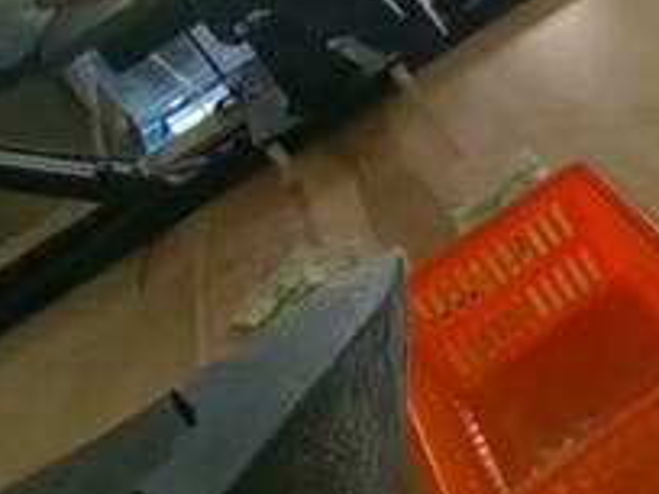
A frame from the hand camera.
Relative to the camera, the spot at pixel x=234, y=224 sits at a depth of 750 millimetres.
Seen from the camera, the spot at pixel x=88, y=431 lies at a depth of 642 millimetres.
Between the spot at pixel x=382, y=360 and the spot at pixel x=234, y=224, the distance is 658 millimetres.
In this image, the depth of the spot at pixel x=524, y=327 is roughly 460 millimetres.
